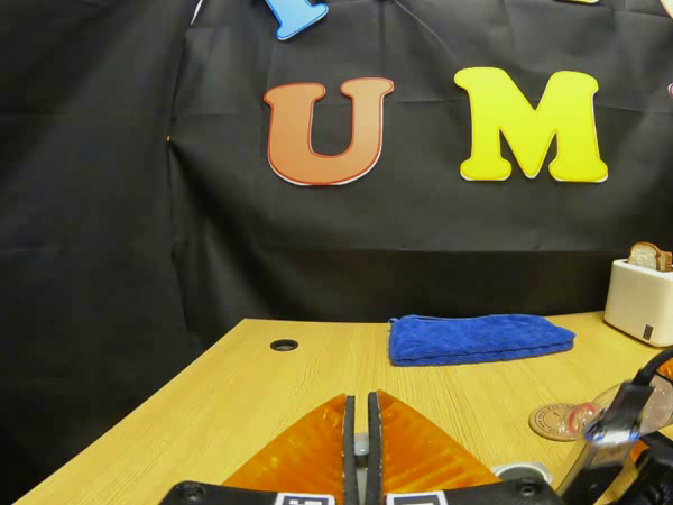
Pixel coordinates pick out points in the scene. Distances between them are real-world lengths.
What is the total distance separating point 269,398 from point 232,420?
0.07m

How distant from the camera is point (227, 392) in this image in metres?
0.46

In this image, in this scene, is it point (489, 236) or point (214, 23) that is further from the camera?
point (214, 23)

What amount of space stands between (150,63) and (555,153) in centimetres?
101.8

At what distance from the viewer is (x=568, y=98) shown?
1.977ft

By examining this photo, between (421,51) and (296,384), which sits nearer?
(296,384)

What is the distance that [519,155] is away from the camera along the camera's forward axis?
2.149ft

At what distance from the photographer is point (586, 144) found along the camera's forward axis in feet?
1.99

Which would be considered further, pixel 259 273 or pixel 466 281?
pixel 259 273

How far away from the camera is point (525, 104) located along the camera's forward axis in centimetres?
63.6

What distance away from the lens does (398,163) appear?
728mm

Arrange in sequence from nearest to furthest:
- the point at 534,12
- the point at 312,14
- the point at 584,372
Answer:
the point at 584,372 → the point at 534,12 → the point at 312,14

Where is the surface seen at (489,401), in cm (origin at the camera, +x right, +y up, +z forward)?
(20.1, -22.8, 41.1)

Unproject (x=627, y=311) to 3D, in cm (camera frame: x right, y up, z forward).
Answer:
(57.8, -13.7, 53.4)

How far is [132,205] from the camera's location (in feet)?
2.42

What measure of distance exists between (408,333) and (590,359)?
33.3 cm

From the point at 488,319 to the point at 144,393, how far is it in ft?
2.72

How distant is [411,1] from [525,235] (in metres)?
0.72

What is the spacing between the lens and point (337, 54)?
0.76m

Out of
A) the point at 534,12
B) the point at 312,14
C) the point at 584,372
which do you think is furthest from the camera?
the point at 312,14

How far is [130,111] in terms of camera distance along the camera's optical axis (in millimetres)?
705

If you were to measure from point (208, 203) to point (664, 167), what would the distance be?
3.661 ft

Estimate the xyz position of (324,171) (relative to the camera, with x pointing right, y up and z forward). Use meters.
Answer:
(-0.027, 0.202, 0.767)
